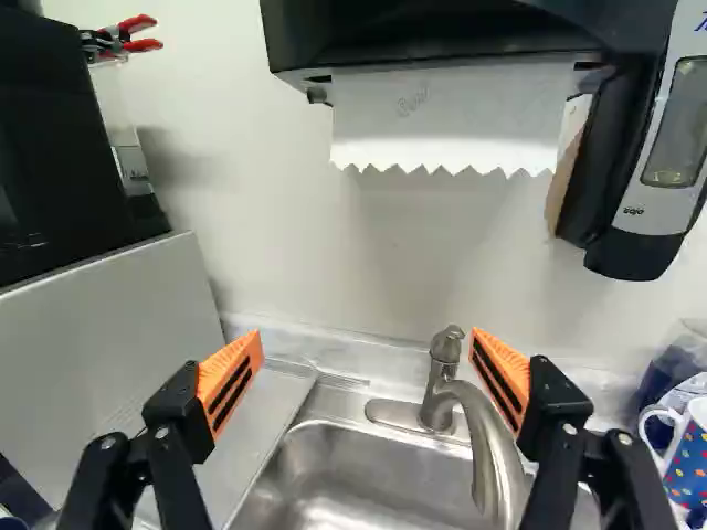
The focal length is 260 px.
<question>Work out which of the point at (589, 243) and the point at (538, 222) is closer to the camera. Tell me briefly.</question>
<answer>That would be the point at (589, 243).</answer>
<question>Work out which of the point at (435, 252) and the point at (500, 508) is closer to the camera. Tell me briefly.</question>
<answer>That would be the point at (500, 508).</answer>
<question>Work out which of the point at (545, 247) and the point at (306, 412) is closer to the camera. Tell me briefly.</question>
<answer>That would be the point at (545, 247).</answer>
<question>What depth would a depth sensor at the camera report for the point at (573, 173), in mm? Tell me briefly.</question>
<answer>Roughly 358 millimetres from the viewpoint.</answer>
<question>Next, the distance between the point at (500, 508) and the point at (573, 173). (in mm) Tell me briefly.</question>
<answer>approx 404 millimetres</answer>
<question>Next, the distance between the point at (538, 222) and the point at (435, 252). (in mm) Tell me briefly.</question>
<answer>161 millimetres</answer>
